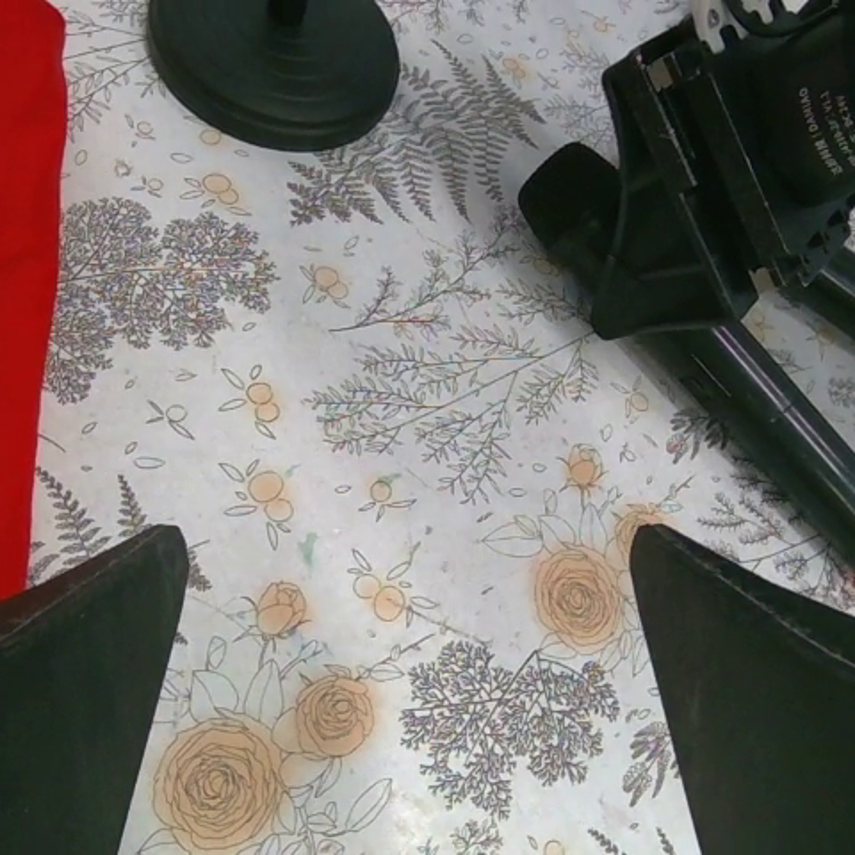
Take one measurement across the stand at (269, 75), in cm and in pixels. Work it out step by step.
Physical size ≈ 10.6 cm
Edges: (161, 75), (398, 75)
Size in the image = 398 − 161 = 237 px
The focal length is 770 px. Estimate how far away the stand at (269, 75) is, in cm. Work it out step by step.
Depth = focal length × physical size / size in the image = 770 × 10.6 / 237 = 34.4 cm
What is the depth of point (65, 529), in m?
0.249
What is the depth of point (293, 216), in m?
0.323
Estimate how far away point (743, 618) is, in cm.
9.9
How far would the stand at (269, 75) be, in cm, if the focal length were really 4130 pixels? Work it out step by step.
Depth = focal length × physical size / size in the image = 4130 × 10.6 / 237 = 184.7 cm
